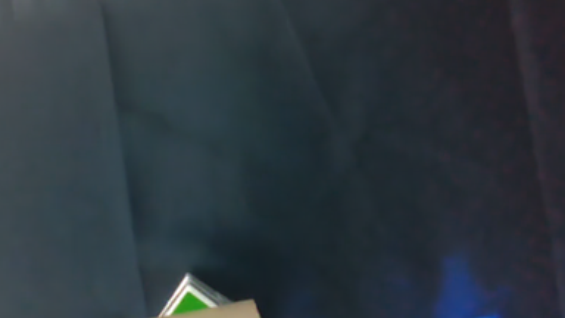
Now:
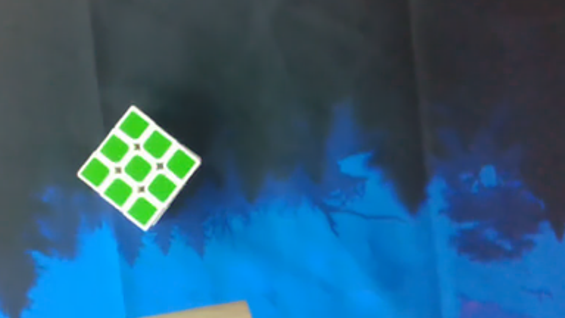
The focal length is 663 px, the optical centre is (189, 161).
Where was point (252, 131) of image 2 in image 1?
[337, 294]
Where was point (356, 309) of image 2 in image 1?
out of view
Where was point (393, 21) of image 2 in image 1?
[511, 146]
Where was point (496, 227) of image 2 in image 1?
out of view
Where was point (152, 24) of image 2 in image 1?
[201, 160]
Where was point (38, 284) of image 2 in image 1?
out of view
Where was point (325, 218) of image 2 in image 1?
out of view
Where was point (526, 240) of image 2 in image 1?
out of view
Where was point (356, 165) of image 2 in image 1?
out of view
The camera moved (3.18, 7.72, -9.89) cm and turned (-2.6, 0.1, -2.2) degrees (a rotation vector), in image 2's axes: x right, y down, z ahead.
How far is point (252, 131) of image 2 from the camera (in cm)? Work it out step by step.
Same point in image 1: (337, 294)
Lens distortion: small
Corrected for the turn = (337, 294) rotated by (2.6, -0.1, 2.2) degrees = (330, 268)
Shift in y = 268 - 131 = 137 px
Pixels from centre = 268 - 161 = 107 px
Depth = (focal length * move down - pixels from centre * move ahead) / shift = (663 * 7.72 - 107 * (-9.89)) / 137 = (5118.36 - (-1058.23)) / 137 = 6176.59 / 137 = 45.1 cm
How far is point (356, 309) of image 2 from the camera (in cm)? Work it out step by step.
Same point in image 1: out of view, so can't triangulate
Depth ~ 44.9 cm
